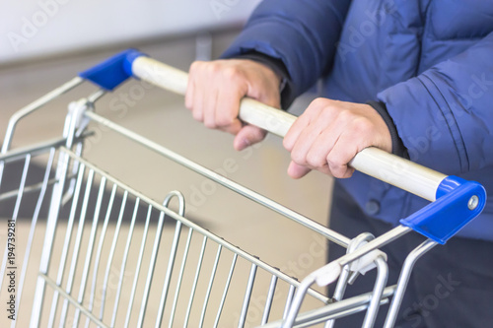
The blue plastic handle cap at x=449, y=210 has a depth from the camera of 39 inches.
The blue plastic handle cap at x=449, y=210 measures 2 inches across.
